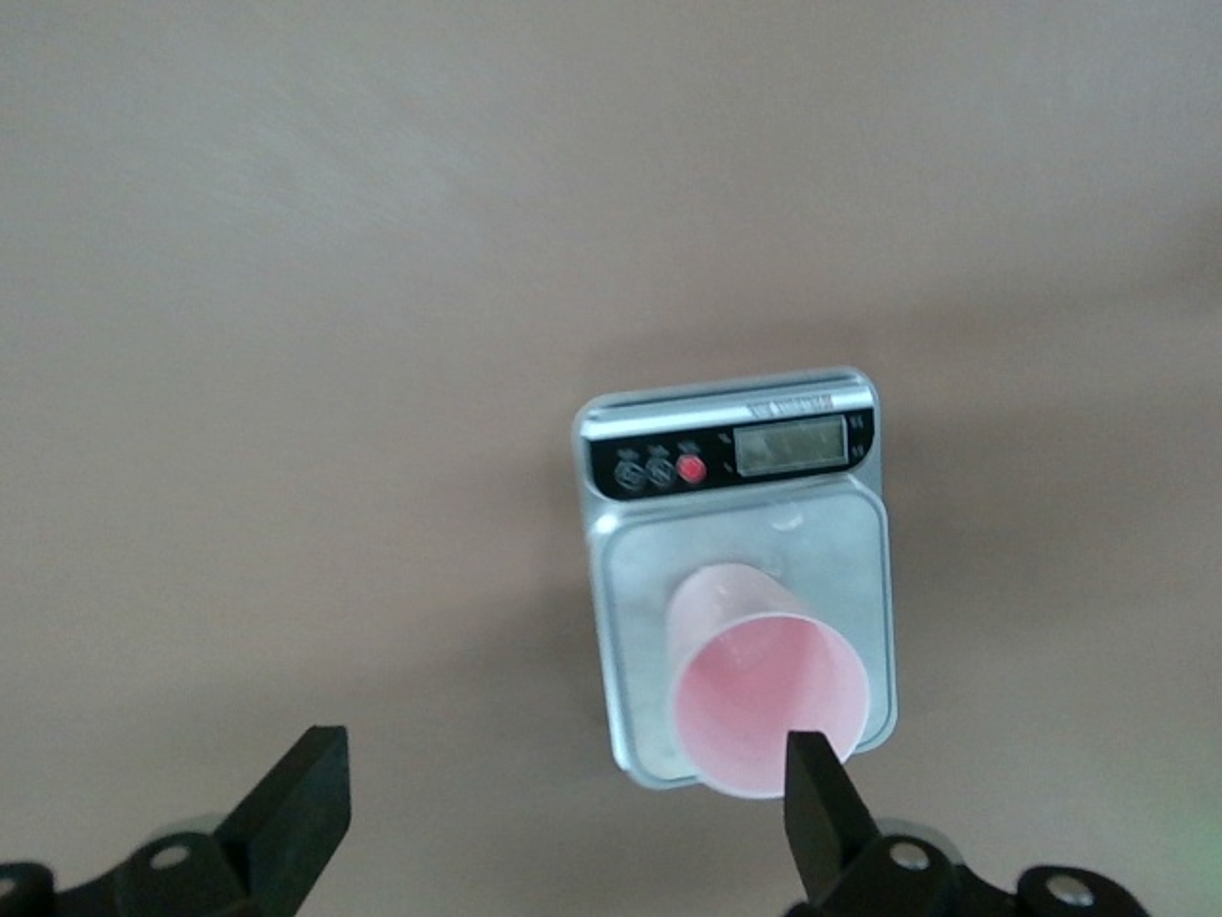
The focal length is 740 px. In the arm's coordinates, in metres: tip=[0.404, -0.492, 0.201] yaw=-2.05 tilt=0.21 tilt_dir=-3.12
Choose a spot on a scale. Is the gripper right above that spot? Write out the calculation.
Scale: pixel (757, 472)
Spot straight below the gripper: (552, 483)
Gap right in the image ≈ 0.087 m
Gap up in the image ≈ 0.015 m
Image right, in the arm's axes = (cos(yaw), sin(yaw)) = (cos(-2.05), sin(-2.05)) = (-0.461, -0.887)
Image up, in the arm's axes = (-sin(yaw), cos(yaw)) = (0.887, -0.461)
Move = gap right × image right + gap up × image up = 0.087 × (-0.461, -0.887) + 0.015 × (0.887, -0.461) = (-0.027, -0.084) m
Target = tip + move = (0.404, -0.492) + (-0.027, -0.084) = (0.377, -0.576) m
Distance to move = √((-0.027)² + (-0.084)²) = 0.088 m
Lined up (within 0.02 m)? 0.088 ≥ 0.02, so no
